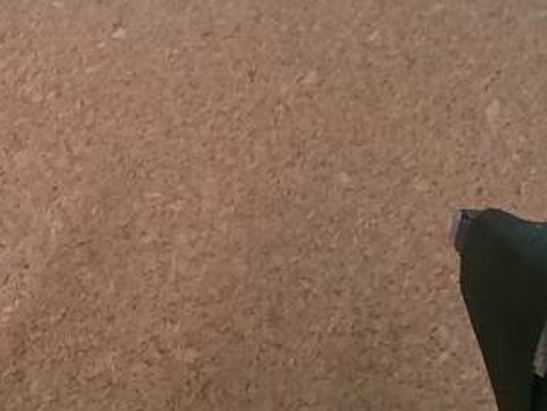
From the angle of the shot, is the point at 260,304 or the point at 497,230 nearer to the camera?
the point at 497,230

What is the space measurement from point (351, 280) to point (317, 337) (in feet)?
0.054

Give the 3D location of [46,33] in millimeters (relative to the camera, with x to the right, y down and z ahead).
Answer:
(-71, -54, 216)

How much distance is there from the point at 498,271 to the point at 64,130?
5.30 inches

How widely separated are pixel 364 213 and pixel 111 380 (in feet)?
0.239

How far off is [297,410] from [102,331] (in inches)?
1.82

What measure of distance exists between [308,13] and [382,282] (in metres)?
0.092

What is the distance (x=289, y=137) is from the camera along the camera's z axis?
0.195 metres

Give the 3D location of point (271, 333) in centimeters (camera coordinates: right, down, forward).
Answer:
(-0.1, 2.9, 16.4)

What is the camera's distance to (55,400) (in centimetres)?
15.3

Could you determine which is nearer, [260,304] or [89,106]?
[260,304]

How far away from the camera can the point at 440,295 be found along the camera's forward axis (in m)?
0.171

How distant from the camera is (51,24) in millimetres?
218

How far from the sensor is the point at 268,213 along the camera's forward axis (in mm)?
181

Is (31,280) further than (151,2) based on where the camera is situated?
No

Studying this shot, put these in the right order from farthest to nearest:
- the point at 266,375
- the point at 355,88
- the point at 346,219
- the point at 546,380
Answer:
the point at 355,88 → the point at 346,219 → the point at 266,375 → the point at 546,380

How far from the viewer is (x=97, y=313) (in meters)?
0.165

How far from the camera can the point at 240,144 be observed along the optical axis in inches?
7.59

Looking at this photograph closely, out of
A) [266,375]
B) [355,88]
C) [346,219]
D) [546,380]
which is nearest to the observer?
[546,380]

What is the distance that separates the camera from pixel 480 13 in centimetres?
22.2

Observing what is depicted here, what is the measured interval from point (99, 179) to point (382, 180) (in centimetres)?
7.3

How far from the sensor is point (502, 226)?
0.097 metres

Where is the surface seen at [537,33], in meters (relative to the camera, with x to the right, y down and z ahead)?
(0.075, -0.050, 0.218)
